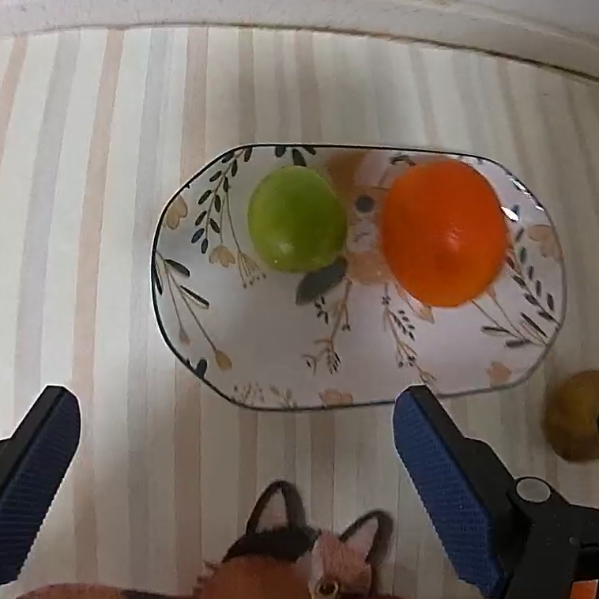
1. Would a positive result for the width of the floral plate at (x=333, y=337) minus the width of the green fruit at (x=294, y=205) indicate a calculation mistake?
no
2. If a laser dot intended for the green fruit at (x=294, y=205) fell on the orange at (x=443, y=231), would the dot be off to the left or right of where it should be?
right
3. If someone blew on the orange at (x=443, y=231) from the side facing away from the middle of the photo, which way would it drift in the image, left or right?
left
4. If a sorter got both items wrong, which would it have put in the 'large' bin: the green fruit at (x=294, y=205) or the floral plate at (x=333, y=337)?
the green fruit
